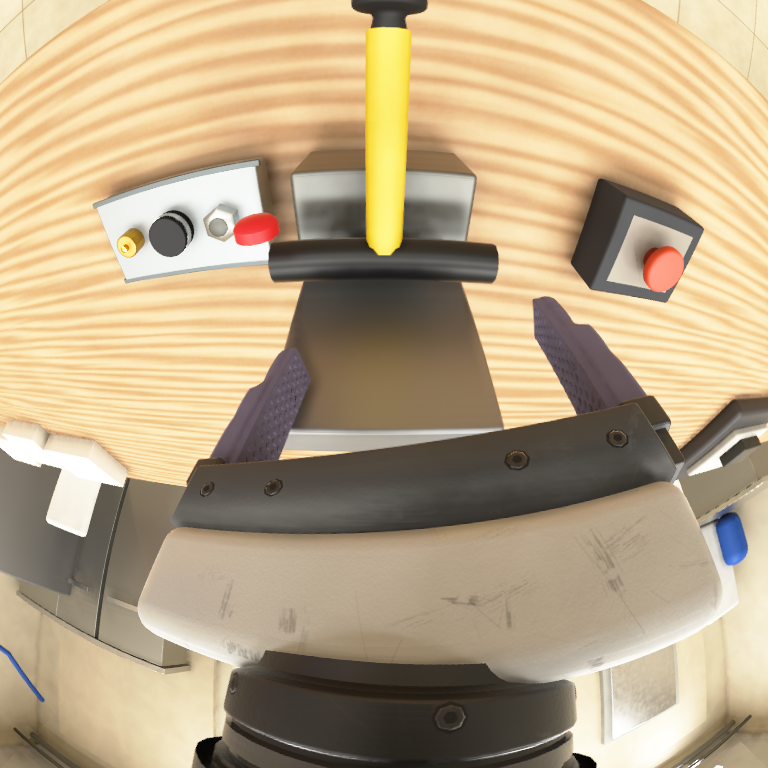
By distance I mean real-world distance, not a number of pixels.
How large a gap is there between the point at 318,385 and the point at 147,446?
0.747m

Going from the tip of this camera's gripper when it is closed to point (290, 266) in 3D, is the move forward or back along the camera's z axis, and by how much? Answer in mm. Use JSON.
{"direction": "forward", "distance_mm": 41}

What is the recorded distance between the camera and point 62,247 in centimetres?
26.5

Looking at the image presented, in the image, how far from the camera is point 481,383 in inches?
6.93

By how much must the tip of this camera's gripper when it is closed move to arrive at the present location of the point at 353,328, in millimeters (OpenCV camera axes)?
(-32, -14, 51)

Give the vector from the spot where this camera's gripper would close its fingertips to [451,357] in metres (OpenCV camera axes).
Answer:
(0.025, 0.005, 0.037)

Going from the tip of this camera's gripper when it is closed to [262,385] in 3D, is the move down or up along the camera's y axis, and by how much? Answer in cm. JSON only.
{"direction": "down", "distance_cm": 2.1}

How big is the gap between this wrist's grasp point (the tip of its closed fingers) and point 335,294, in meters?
0.097

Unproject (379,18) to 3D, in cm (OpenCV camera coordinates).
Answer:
(-0.2, -16.7, 8.7)

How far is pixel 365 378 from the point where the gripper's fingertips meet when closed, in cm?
3.9

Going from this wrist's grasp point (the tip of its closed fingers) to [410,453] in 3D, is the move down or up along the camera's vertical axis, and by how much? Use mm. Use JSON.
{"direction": "down", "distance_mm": 34}

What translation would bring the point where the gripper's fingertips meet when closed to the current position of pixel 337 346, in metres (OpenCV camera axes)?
(-0.041, -0.002, 0.041)

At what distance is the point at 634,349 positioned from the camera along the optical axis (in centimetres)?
43.4

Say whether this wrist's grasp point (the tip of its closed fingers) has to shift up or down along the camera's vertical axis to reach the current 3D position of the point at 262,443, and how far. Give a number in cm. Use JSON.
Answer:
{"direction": "down", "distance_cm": 4.2}

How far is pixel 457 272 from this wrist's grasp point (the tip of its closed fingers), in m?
0.075

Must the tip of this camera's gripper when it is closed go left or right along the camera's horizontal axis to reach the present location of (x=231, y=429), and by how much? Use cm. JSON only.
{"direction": "left", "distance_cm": 7.0}

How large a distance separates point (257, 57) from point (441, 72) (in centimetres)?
15.1

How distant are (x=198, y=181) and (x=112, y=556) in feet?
12.062

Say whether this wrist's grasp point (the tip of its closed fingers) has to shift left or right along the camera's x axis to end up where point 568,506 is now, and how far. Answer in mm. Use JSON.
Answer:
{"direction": "right", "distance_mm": 17}

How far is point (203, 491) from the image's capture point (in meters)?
0.072
